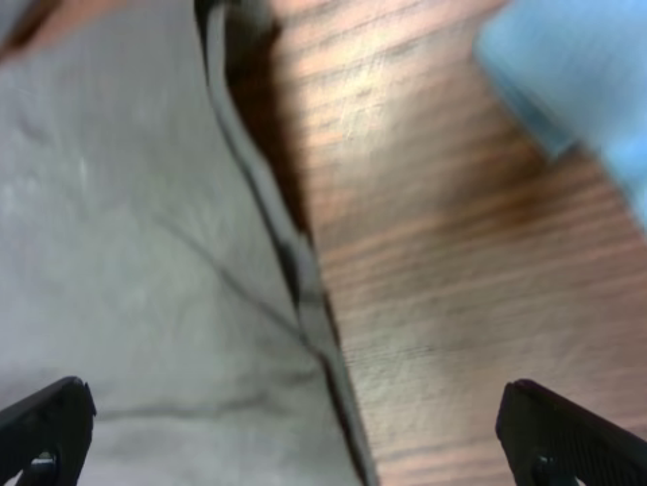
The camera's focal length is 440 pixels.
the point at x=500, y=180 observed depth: 13 centimeters
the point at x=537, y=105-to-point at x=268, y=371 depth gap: 5 centimeters
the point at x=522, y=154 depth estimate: 13 centimeters
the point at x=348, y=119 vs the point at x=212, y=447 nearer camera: The point at x=348, y=119
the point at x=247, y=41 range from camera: 13 centimeters
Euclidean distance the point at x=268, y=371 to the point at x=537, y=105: 13 centimeters
